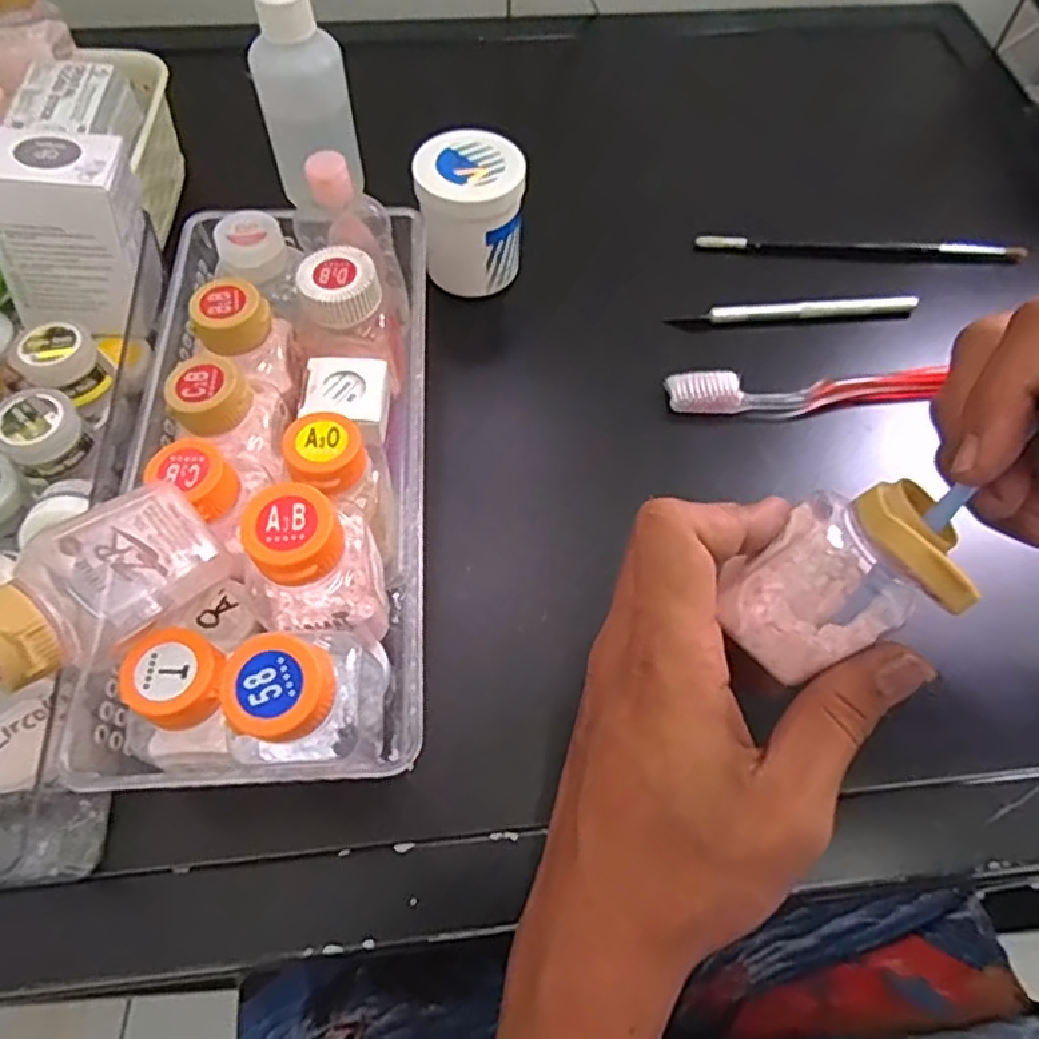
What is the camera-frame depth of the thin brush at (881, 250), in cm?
45.7
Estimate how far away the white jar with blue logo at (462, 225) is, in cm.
40.9
